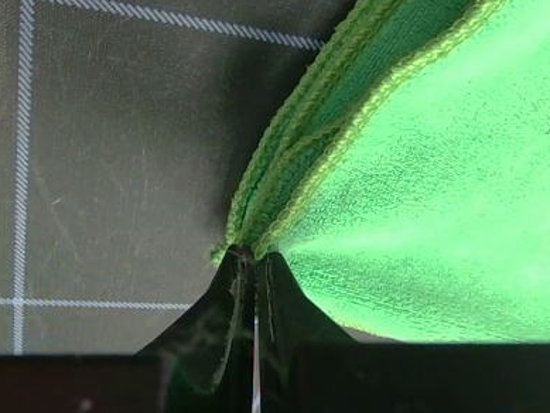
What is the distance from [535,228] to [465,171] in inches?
1.91

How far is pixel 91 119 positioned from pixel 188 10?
0.04 meters

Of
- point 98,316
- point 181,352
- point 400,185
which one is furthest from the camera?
point 98,316

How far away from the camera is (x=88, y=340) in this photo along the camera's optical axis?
0.687ft

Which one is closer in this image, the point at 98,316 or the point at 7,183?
the point at 7,183

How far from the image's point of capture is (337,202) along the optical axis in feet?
0.53

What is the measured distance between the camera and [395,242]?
0.599ft

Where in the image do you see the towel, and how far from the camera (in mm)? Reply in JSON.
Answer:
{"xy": [494, 135], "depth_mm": 167}

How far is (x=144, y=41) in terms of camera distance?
0.14 meters

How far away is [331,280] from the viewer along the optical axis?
18.2 centimetres

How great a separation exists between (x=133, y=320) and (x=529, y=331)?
16.1 centimetres

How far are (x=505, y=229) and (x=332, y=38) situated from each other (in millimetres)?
98

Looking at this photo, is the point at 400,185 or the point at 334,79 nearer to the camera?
the point at 334,79

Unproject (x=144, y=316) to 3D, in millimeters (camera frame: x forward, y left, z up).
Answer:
(207, 49, -41)

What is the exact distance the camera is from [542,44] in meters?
0.15

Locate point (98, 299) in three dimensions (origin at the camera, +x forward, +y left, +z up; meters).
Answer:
(0.196, 0.063, -0.033)

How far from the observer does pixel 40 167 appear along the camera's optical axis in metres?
0.16

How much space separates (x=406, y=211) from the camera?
175 mm
